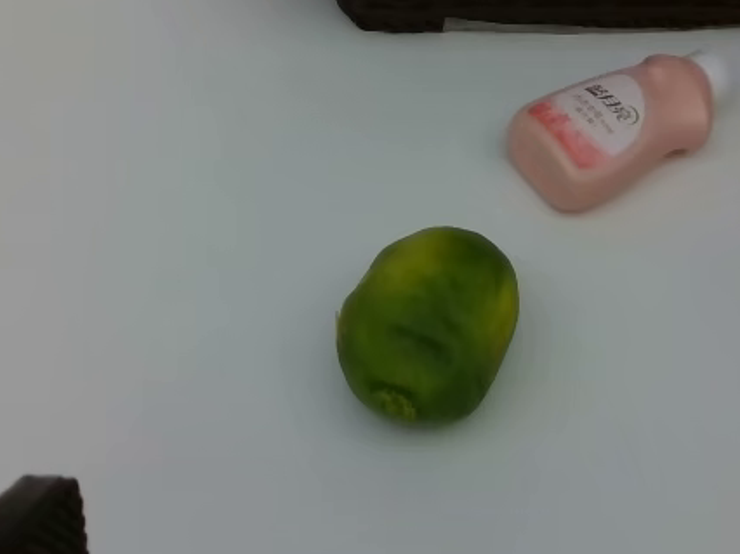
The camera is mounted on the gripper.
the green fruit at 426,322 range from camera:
35.8cm
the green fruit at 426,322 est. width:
5.7cm
